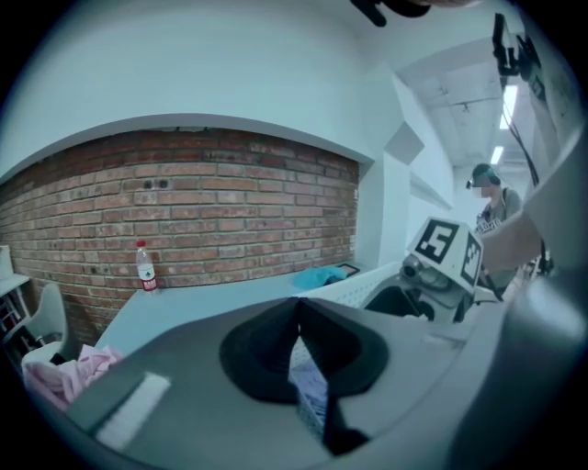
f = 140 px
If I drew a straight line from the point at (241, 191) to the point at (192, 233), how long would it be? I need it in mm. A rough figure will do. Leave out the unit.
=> 272
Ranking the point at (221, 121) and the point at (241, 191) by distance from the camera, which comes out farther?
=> point at (241, 191)
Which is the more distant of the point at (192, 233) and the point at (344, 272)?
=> point at (344, 272)
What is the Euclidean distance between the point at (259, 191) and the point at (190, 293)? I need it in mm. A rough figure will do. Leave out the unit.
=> 532
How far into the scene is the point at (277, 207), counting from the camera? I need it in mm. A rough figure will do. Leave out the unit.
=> 651
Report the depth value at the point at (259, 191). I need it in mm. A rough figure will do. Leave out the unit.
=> 602
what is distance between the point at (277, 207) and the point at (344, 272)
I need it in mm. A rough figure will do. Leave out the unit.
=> 454
